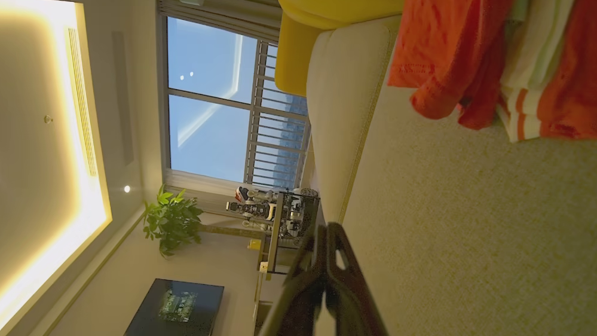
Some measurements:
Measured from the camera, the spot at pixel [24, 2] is 1.860 meters away.
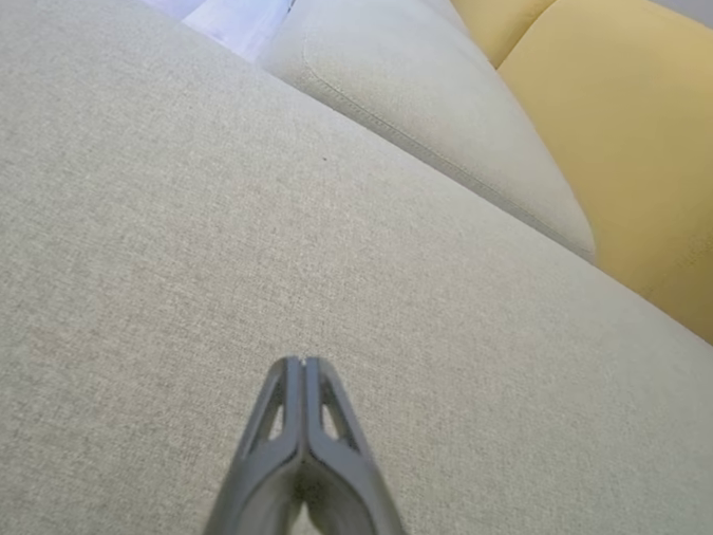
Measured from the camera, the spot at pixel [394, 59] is 0.764 meters away.
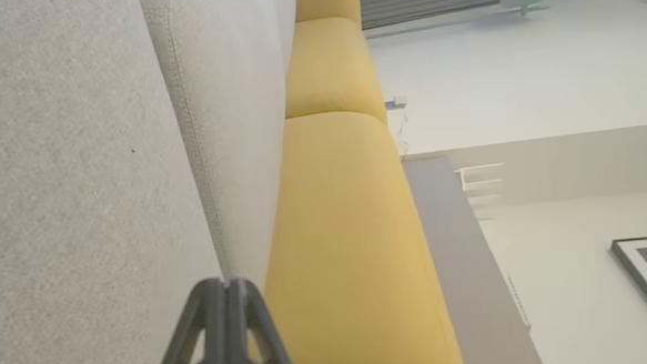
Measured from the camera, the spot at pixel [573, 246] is 1.906 meters away.
